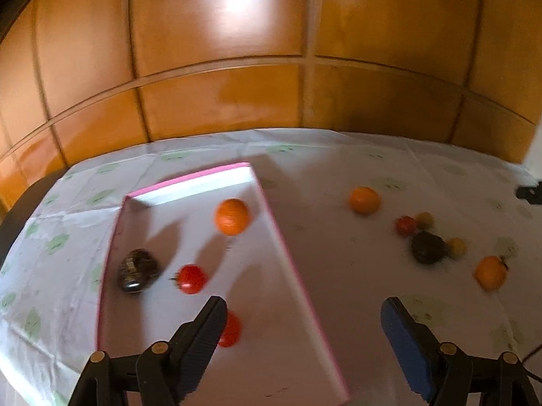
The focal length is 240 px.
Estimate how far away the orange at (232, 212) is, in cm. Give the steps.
True size: about 3.8 cm
Edges: (232, 198), (232, 235)
Size in pixels = 235 - 198 = 37 px
Depth = focal length * true size / size in pixels = 240 * 3.8 / 37 = 24.6 cm
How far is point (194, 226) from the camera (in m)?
0.259
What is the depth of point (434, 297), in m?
0.215
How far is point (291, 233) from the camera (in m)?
0.264
